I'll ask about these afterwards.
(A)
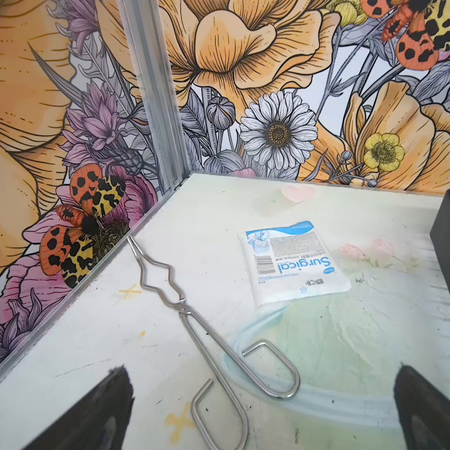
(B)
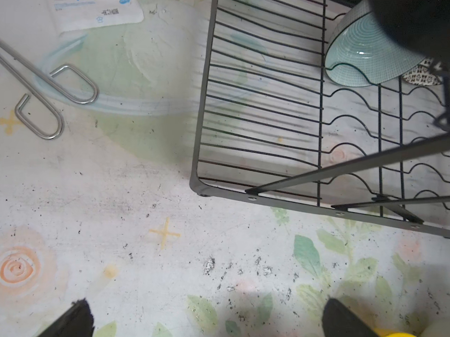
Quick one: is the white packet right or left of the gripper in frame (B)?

left

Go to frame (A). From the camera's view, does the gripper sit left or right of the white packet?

left

